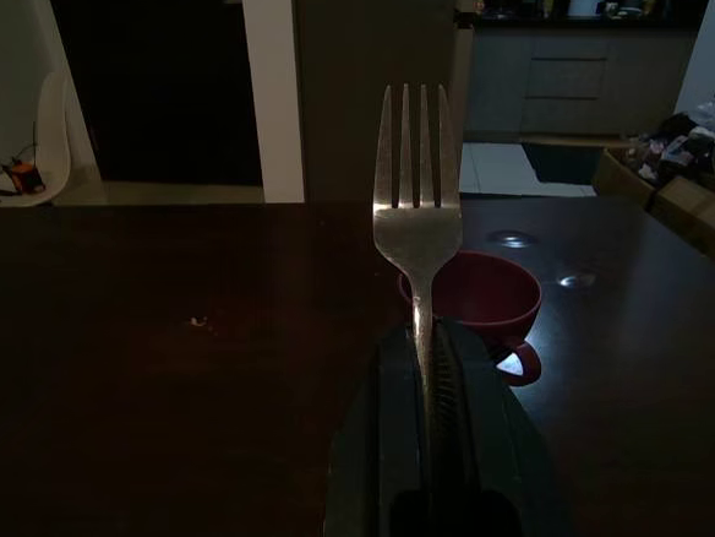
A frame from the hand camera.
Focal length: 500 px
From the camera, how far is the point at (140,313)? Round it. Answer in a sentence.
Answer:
It's 41 cm away.
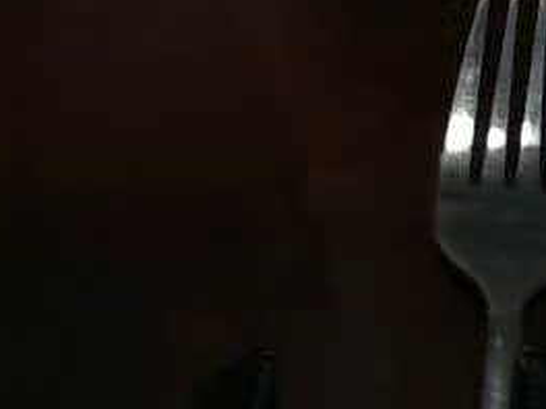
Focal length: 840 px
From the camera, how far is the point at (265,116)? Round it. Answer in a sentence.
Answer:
It's 14 cm away.
